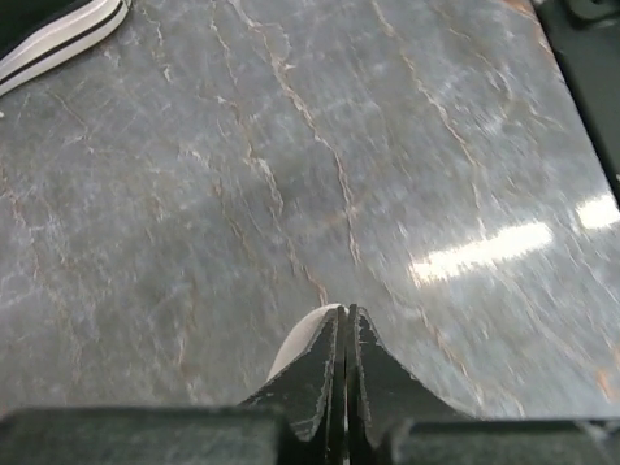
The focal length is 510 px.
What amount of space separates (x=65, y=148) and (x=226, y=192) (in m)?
0.118

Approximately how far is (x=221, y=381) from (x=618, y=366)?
208mm

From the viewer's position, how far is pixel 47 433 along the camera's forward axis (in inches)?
1.33

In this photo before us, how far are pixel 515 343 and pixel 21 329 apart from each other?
0.288 metres

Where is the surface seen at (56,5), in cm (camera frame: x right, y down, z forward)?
(-15.6, -14.0, 33.5)

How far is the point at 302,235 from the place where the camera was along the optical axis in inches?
11.56

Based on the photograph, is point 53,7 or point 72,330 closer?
point 72,330

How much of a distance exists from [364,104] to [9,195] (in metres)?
0.235

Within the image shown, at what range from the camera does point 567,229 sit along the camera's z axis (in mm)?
261

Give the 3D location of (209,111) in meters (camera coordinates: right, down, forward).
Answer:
(-0.062, -0.076, 0.328)

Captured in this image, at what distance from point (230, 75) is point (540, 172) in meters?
0.197

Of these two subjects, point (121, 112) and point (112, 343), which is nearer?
point (112, 343)

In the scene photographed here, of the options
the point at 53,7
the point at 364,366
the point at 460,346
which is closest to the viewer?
the point at 364,366

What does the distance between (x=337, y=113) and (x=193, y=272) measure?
0.127m

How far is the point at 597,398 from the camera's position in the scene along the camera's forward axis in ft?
0.777

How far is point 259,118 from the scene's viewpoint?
12.57 inches

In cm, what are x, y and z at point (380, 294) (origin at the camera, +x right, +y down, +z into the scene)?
(3.8, 3.4, 27.5)

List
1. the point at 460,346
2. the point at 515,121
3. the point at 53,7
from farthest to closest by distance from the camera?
1. the point at 53,7
2. the point at 515,121
3. the point at 460,346

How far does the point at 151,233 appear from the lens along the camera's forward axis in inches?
12.43

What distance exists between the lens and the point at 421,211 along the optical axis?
0.281 metres

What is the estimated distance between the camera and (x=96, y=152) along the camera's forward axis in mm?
339

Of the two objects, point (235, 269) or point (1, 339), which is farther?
point (1, 339)

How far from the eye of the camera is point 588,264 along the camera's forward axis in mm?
254
